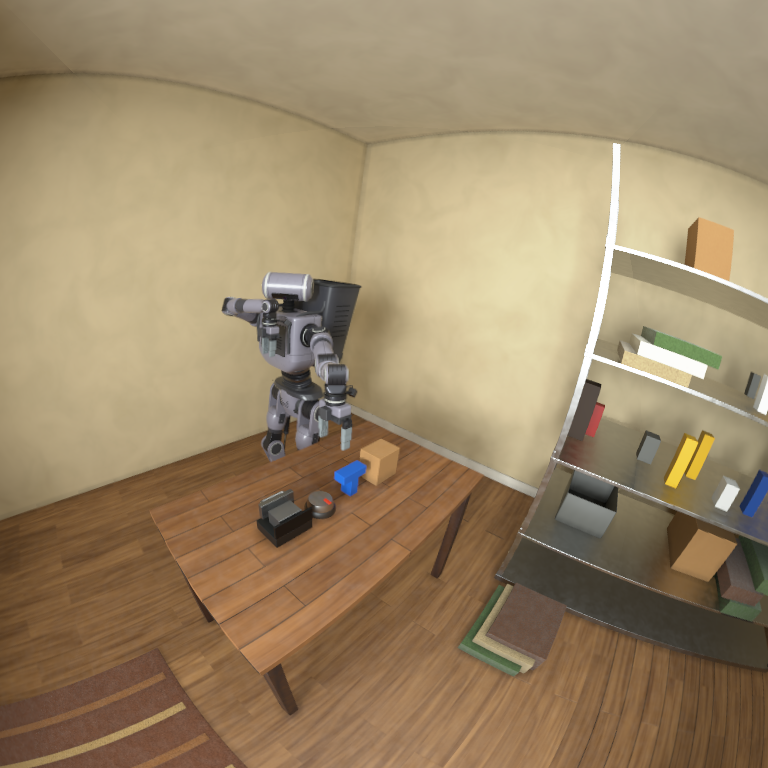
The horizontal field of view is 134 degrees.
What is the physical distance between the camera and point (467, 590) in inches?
61.05

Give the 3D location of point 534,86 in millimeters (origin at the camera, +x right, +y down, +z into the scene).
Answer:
(868, -1717, 1190)

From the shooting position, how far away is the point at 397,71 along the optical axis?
52.27 inches

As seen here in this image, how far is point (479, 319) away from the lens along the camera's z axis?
2.45 meters

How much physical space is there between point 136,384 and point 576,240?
3.21 metres

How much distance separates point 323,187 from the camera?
252.6cm

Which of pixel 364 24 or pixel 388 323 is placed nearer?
pixel 364 24

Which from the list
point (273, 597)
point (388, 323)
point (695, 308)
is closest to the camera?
point (273, 597)

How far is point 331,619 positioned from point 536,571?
1525 millimetres

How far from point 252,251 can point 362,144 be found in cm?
161.3

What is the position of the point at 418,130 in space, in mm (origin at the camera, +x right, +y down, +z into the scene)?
(296, -2172, 2215)

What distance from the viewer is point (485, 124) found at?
6.137ft

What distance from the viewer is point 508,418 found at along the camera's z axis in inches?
96.87

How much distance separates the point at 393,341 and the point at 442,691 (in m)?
2.69

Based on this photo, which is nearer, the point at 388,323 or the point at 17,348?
the point at 17,348

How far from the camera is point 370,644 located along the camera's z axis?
1.20 m

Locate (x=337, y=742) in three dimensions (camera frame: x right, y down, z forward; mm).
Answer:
(-180, 1389, 709)

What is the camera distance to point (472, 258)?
2.37 metres

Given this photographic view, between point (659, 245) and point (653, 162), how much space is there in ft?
2.00

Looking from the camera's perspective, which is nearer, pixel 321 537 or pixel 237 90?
pixel 321 537

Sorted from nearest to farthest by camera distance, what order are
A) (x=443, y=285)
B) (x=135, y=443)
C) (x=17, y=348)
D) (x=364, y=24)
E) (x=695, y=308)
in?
(x=364, y=24), (x=17, y=348), (x=695, y=308), (x=135, y=443), (x=443, y=285)

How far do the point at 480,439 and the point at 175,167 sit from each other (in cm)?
311.0

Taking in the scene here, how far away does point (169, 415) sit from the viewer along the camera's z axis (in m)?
2.10
